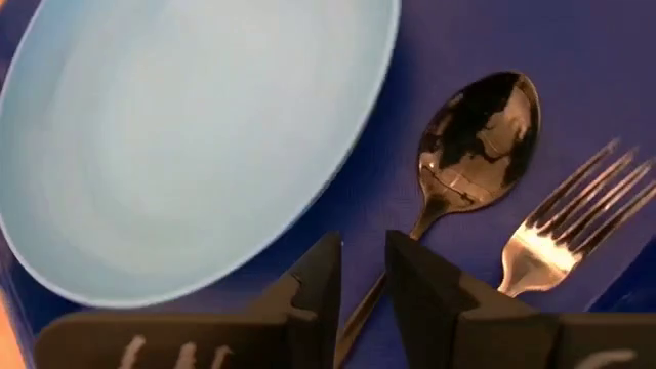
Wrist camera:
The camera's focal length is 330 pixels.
### distance camera the point at (359, 316)
Roughly is fine.
14 centimetres

### distance camera the point at (6, 228)
Roughly is fine.
17 centimetres

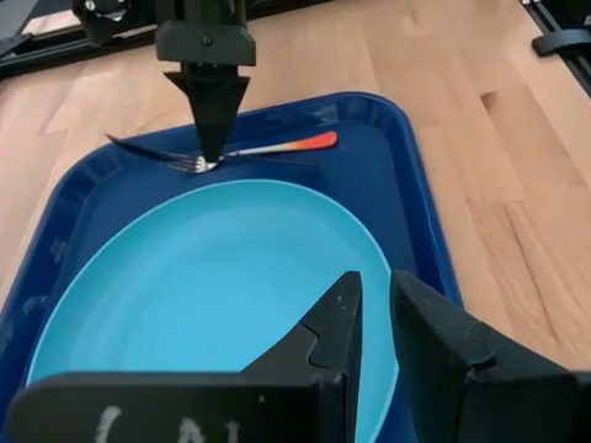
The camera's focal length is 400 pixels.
### distance camera the point at (521, 390)
Roughly is fine.
4 centimetres

### distance camera the point at (494, 299)
Roughly is fine.
26 centimetres

